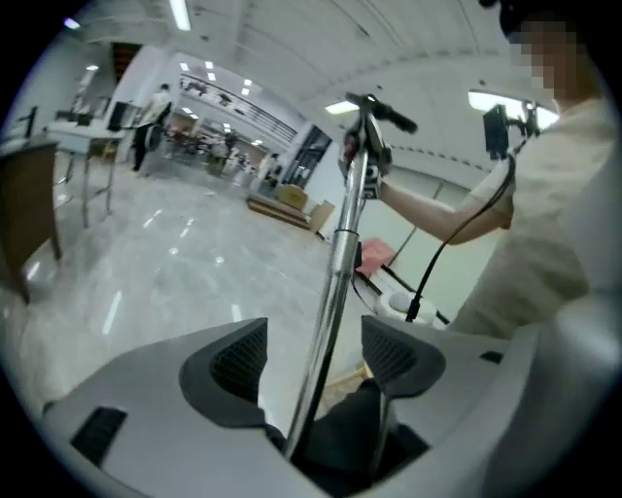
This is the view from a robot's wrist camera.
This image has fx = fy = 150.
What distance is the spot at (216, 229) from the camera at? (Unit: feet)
Roughly 5.6 feet.
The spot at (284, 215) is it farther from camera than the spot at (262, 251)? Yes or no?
yes
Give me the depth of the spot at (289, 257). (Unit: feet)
Its depth is about 7.0 feet.
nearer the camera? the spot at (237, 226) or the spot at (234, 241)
The spot at (234, 241).
